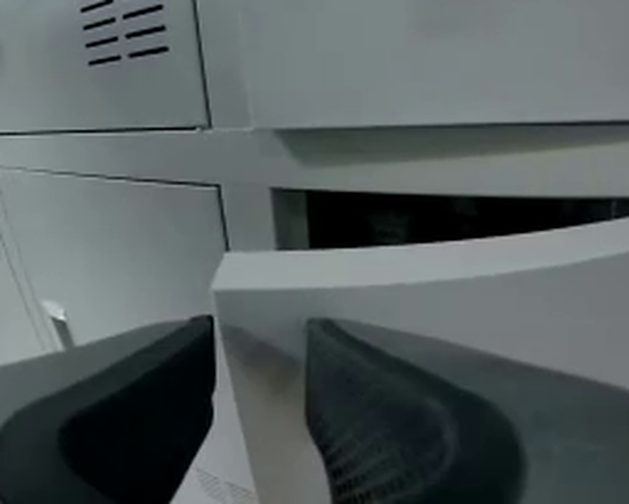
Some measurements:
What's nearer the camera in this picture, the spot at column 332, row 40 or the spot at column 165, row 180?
The spot at column 332, row 40 is nearer.
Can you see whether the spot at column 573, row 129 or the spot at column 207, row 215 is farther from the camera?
the spot at column 207, row 215
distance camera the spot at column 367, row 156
Roughly 156 mm from the viewpoint.
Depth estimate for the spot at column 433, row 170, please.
Its depth is about 150 mm.
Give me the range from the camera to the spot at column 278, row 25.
Roughly 124 mm from the viewpoint.
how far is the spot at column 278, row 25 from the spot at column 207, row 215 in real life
Estimated: 113 mm.
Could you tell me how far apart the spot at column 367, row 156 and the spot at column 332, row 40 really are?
I'd say 52 mm.
